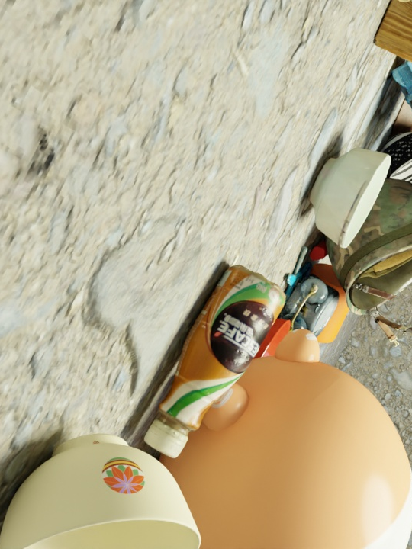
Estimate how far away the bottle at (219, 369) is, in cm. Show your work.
Edges: (261, 275), (161, 452)
Physical size ~ 17.2 cm
Apparent size = sqrt((261 - 161)**2 + (452 - 275)**2) = 203 px
Focal length ~ 700 px
Distance from the camera = focal length * physical size / apparent size = 700 * 17.2 / 203 = 59.3 cm
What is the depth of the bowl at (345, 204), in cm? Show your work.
Edges: (381, 152), (335, 243)
Physical size ~ 11.6 cm
Apparent size = sqrt((381 - 335)**2 + (243 - 152)**2) = 102 px
Distance from the camera = focal length * physical size / apparent size = 700 * 11.6 / 102 = 79.6 cm
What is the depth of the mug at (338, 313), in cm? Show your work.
Edges: (324, 263), (330, 343)
Physical size ~ 12.3 cm
Apparent size = sqrt((330 - 324)**2 + (343 - 263)**2) = 80 px
Distance from the camera = focal length * physical size / apparent size = 700 * 12.3 / 80 = 107.6 cm
